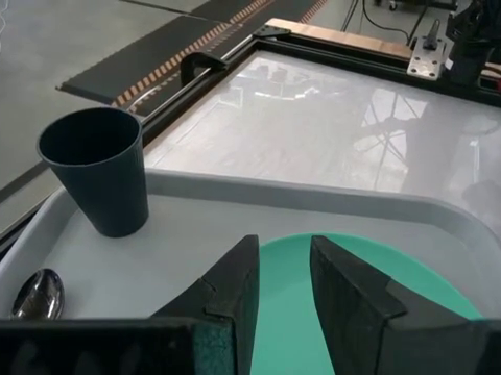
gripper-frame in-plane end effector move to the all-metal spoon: 19.8 centimeters left; 13.1 centimeters down
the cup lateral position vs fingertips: 13.7 centimeters left
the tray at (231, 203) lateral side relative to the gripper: left
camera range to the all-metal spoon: 29.1 centimeters
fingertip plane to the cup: 16.6 centimeters
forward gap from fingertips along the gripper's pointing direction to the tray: 26.4 centimeters
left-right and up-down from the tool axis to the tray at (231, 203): 3.8 centimeters left; 9.1 centimeters down
